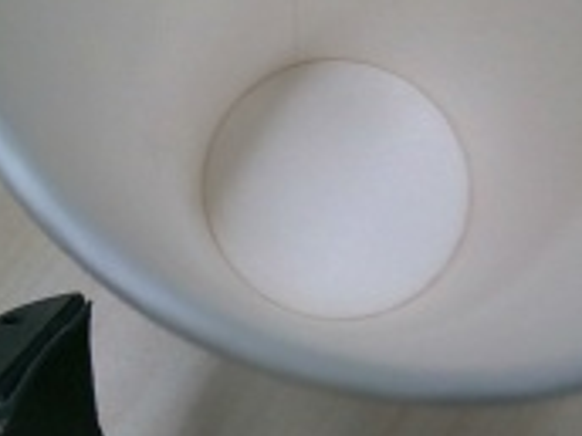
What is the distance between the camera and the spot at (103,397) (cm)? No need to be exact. ~16 centimeters
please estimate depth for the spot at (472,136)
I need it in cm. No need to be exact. ~17 centimeters
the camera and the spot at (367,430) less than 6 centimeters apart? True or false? False
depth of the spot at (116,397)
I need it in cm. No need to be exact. ~16 centimeters
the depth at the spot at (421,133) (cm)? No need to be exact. ~17 centimeters
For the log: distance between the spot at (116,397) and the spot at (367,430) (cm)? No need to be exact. ~6 centimeters
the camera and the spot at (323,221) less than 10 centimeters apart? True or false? False
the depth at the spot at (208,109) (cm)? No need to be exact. ~16 centimeters
